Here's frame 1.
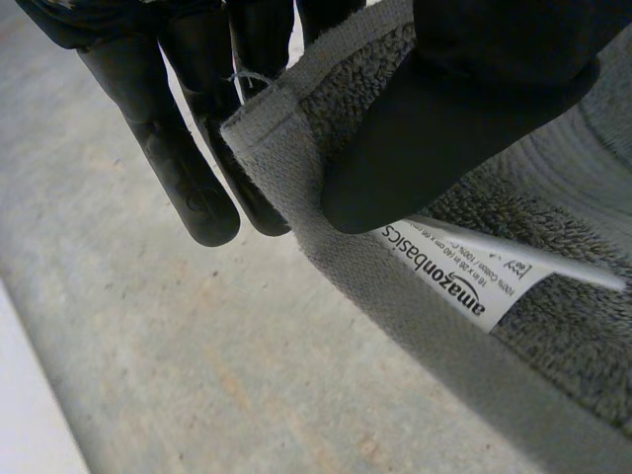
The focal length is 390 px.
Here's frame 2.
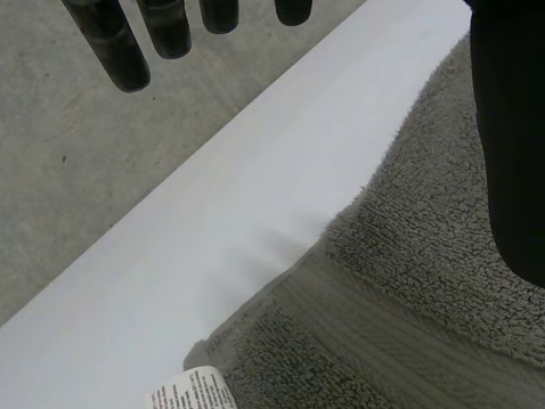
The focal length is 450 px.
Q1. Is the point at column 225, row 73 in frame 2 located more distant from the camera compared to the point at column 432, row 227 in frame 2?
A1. Yes

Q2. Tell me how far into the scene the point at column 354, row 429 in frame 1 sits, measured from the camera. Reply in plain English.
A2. The point at column 354, row 429 in frame 1 sits 0.502 metres from the camera.

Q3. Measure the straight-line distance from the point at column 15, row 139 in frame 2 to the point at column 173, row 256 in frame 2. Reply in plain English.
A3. Between the point at column 15, row 139 in frame 2 and the point at column 173, row 256 in frame 2, the distance is 0.272 metres.

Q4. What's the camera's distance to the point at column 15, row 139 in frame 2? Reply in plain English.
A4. Measured from the camera, the point at column 15, row 139 in frame 2 is 0.531 metres away.

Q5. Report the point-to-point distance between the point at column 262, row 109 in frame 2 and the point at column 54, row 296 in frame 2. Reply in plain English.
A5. distance from the point at column 262, row 109 in frame 2 to the point at column 54, row 296 in frame 2 is roughly 0.330 metres

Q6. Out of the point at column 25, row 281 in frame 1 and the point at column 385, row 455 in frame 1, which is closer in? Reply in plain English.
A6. Of the two, the point at column 25, row 281 in frame 1 and the point at column 385, row 455 in frame 1, the one nearest the camera is the point at column 385, row 455 in frame 1.

